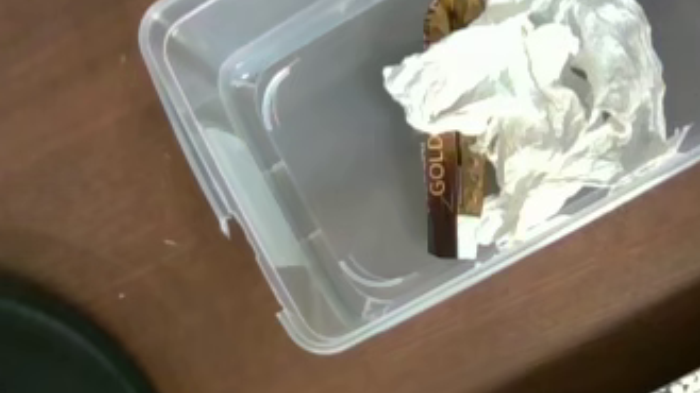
sensor-to-crumpled white paper napkin at column 552, row 62 distance - 15.0 inches
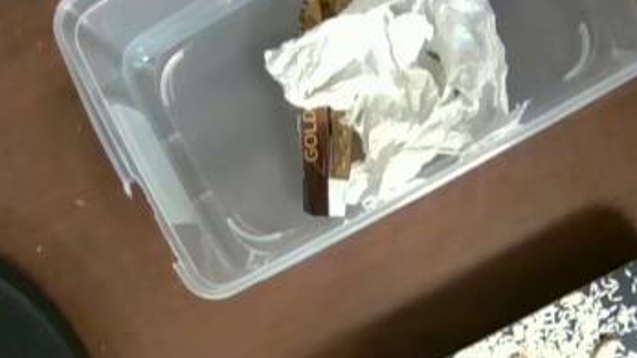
sensor-to-point at column 98, row 46 distance - 14.0 inches
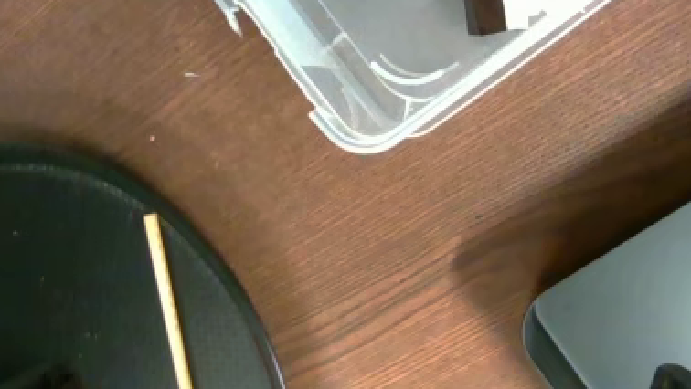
sensor-to-point at column 478, row 218 distance - 12.6 inches
